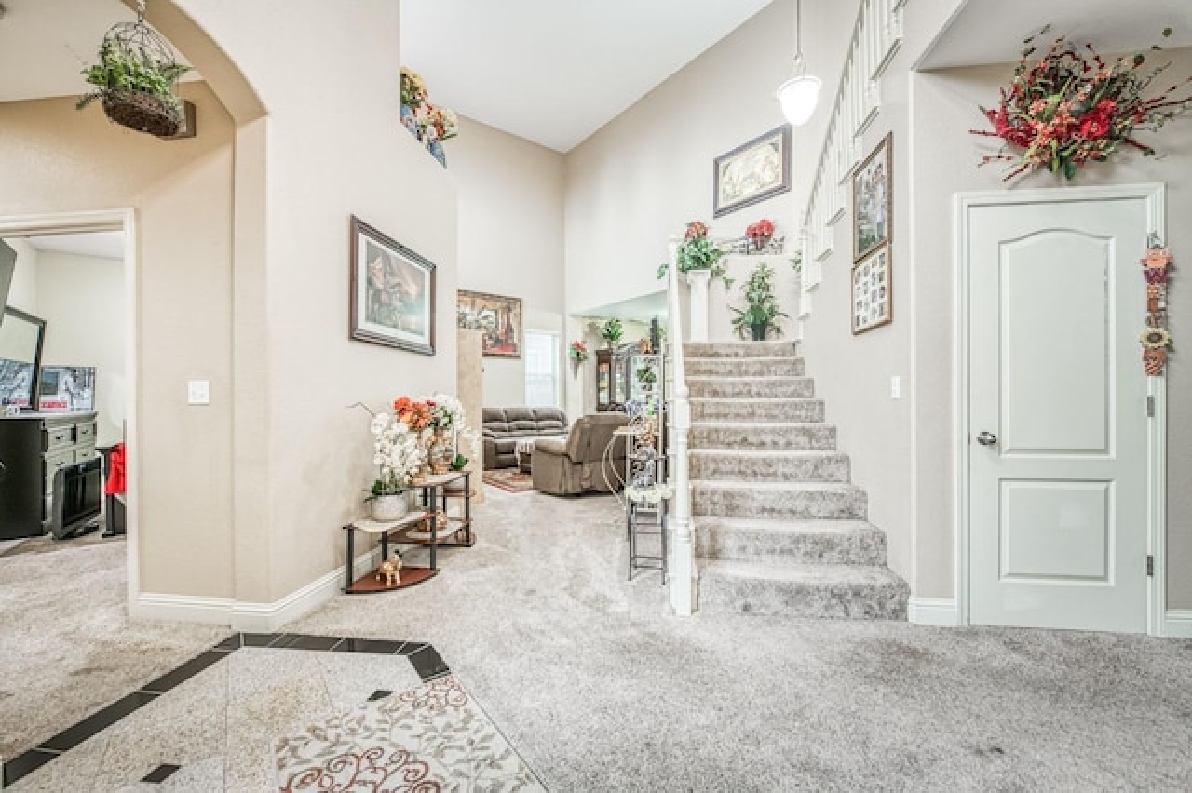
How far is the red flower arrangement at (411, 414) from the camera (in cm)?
314.3
